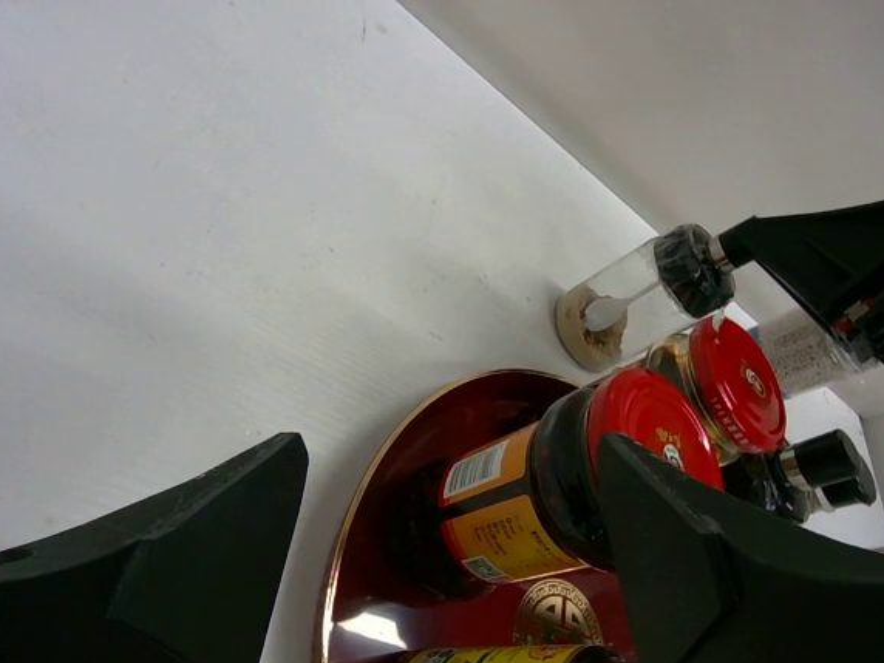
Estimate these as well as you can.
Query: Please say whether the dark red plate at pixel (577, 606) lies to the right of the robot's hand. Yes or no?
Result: yes
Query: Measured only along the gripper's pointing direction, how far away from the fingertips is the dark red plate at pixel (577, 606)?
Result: approx. 3.4 cm
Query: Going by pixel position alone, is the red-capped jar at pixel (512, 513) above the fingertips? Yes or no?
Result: no
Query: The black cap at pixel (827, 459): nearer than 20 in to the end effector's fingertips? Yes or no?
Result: yes
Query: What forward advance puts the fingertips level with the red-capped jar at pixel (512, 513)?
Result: approx. 1.8 cm
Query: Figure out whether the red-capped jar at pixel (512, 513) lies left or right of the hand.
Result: right
